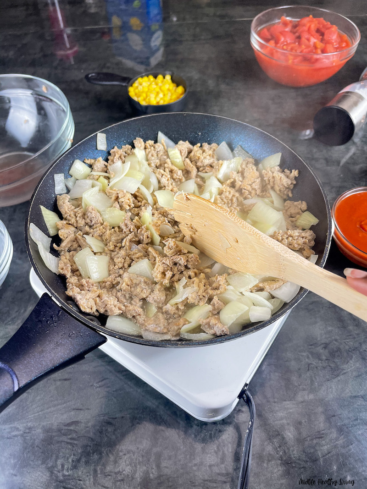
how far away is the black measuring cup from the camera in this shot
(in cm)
around 62.4 cm
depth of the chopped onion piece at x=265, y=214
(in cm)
around 48.3 cm
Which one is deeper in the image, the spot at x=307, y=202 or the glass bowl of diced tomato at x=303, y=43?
the glass bowl of diced tomato at x=303, y=43
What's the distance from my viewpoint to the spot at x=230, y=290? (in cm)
around 43.7 cm
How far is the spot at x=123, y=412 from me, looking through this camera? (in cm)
around 45.1 cm
